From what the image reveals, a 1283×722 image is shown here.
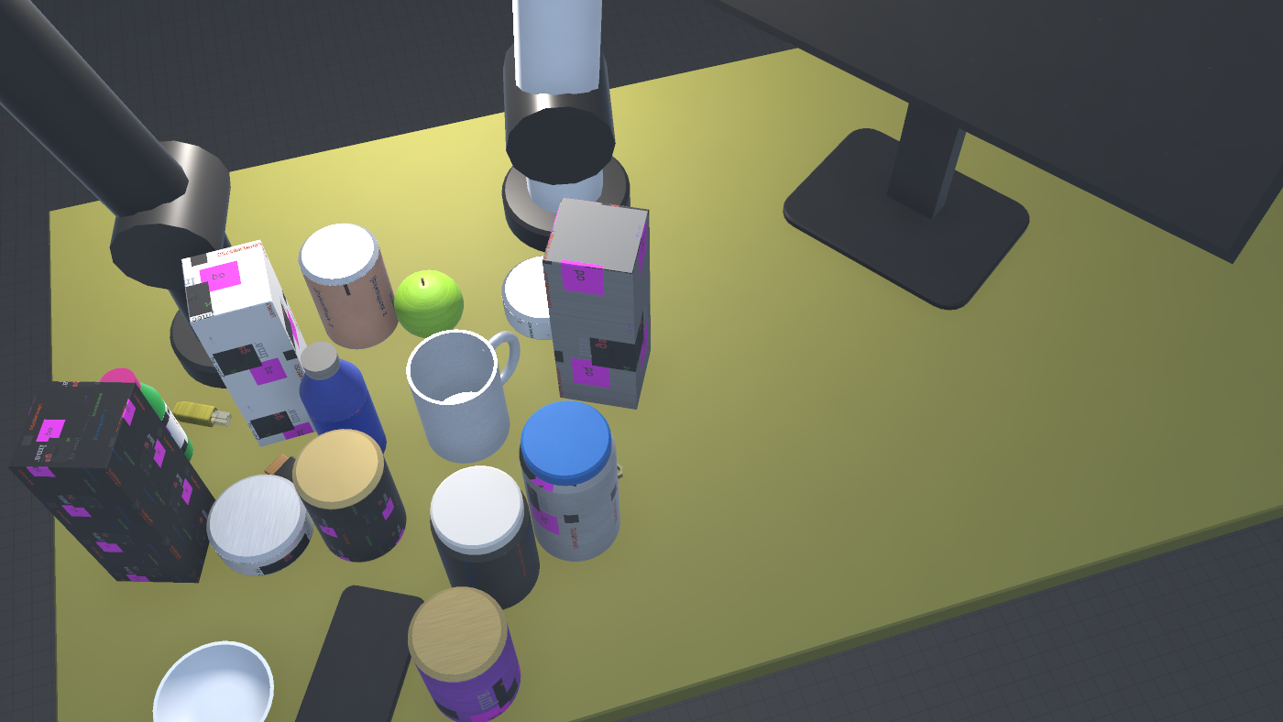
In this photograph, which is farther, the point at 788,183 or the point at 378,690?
the point at 788,183

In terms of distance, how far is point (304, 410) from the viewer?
3.445 feet

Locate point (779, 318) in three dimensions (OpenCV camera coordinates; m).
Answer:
(0.137, -0.042, 1.149)

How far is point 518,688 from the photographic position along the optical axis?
0.93 metres

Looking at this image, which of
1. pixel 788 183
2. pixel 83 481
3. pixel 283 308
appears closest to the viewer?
pixel 83 481

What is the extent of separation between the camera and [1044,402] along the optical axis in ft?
3.58

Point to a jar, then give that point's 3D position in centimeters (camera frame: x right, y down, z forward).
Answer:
(571, 480), at (-5.4, 9.2, 88.3)

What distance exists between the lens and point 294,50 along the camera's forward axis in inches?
99.69

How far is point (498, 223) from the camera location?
1225 mm

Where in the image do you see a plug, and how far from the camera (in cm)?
(201, 414), 107.8 cm

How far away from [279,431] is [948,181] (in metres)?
0.70

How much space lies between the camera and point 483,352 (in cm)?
103.1

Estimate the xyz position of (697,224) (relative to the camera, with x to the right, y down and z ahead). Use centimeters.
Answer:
(6.0, -14.5, 122.0)

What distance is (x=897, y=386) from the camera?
3.616 ft

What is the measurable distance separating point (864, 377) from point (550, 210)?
0.36 meters

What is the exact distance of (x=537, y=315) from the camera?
3.646 ft

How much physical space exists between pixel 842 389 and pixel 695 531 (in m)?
0.21

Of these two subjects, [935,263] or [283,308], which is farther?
[935,263]

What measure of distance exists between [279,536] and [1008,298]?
28.80 inches
